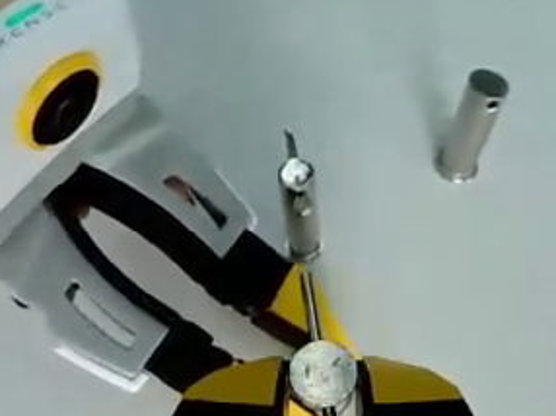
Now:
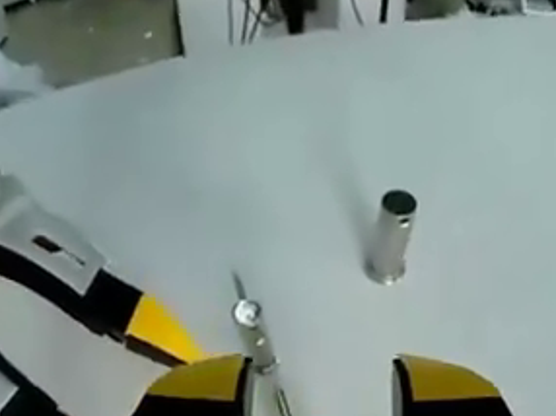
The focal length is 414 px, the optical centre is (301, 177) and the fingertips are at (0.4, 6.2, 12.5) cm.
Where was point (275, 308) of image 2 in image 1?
[326, 186]
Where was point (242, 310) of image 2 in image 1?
[290, 169]
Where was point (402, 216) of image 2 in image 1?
[491, 98]
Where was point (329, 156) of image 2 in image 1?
[406, 41]
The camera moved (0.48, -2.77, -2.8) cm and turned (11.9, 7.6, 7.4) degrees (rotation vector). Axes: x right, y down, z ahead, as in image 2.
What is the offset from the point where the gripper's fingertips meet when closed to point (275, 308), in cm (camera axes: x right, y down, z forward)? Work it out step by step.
Match in image 1: (326, 186)
Lens distortion: too large to triangulate
Depth by eye ≈ 24.1 cm
Right of the camera ≈ -1.6 cm
Down from the camera ≈ 7.9 cm
From the fingertips = (right, down, depth) − fingertips = (-1.6, 7.9, 24.1) − (0.4, 6.2, 12.5) = (-2.0, 1.7, 11.6) cm
Between the fingers? no
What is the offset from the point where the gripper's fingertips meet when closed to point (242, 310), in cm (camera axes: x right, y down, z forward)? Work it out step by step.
Match in image 1: (290, 169)
Lens distortion: too large to triangulate
Depth by eye ≈ 17.1 cm
Right of the camera ≈ -2.6 cm
Down from the camera ≈ 5.7 cm
From the fingertips = (right, down, depth) − fingertips = (-2.6, 5.7, 17.1) − (0.4, 6.2, 12.5) = (-3.0, -0.5, 4.6) cm
Between the fingers? no
